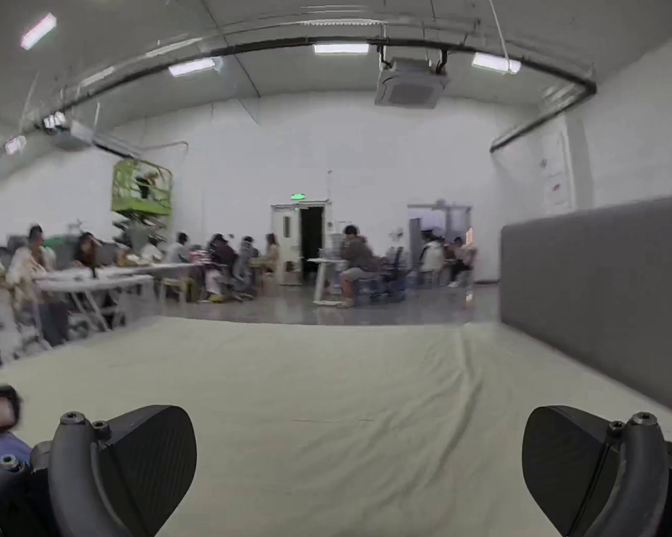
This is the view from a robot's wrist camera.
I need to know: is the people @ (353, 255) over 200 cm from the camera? yep
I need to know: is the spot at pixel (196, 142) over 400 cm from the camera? yep
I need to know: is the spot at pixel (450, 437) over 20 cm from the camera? yep
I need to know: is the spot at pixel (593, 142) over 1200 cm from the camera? nope
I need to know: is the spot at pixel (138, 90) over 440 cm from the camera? yep
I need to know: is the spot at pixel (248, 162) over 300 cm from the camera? yep
